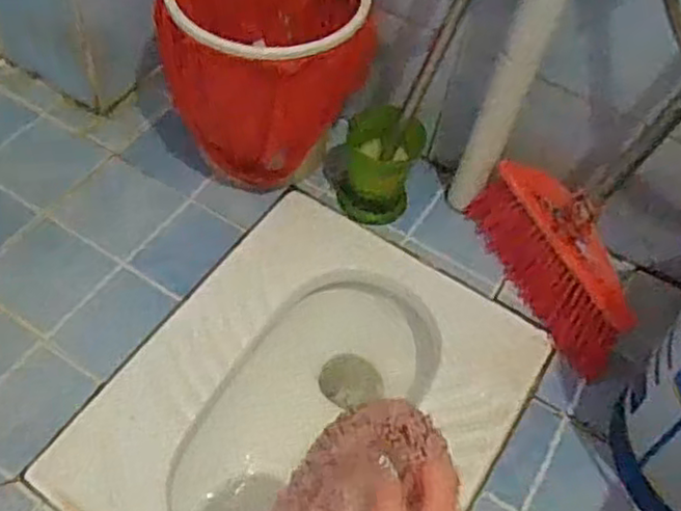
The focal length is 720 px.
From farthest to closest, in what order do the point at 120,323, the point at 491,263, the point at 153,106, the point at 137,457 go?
the point at 153,106
the point at 491,263
the point at 120,323
the point at 137,457

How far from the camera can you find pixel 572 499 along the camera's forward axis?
2.853 feet

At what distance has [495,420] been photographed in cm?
91.5

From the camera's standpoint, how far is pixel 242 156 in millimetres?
968

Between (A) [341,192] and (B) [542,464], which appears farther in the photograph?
(A) [341,192]

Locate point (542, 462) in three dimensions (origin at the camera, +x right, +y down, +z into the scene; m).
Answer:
(0.243, 0.250, 0.881)

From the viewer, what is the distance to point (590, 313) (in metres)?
0.911

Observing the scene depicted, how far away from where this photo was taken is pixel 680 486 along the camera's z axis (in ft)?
2.621

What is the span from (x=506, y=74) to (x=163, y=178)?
49.9 centimetres

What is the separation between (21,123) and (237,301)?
1.488 ft

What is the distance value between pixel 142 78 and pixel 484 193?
0.562m

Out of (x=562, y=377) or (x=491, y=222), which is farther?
(x=491, y=222)

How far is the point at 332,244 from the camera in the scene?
3.386 feet

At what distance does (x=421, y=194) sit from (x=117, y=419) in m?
0.556

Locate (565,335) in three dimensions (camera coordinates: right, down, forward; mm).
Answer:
(290, 104, 949)

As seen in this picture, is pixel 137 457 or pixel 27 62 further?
pixel 27 62

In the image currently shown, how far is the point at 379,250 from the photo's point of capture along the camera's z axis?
103.4 centimetres

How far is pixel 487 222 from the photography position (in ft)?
3.431

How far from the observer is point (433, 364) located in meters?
0.970

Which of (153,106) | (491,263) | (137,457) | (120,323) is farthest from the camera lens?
(153,106)

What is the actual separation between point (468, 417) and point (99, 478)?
0.451 metres

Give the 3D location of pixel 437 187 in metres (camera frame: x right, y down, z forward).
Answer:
(0.149, -0.105, 1.119)

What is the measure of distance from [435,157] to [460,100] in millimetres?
111
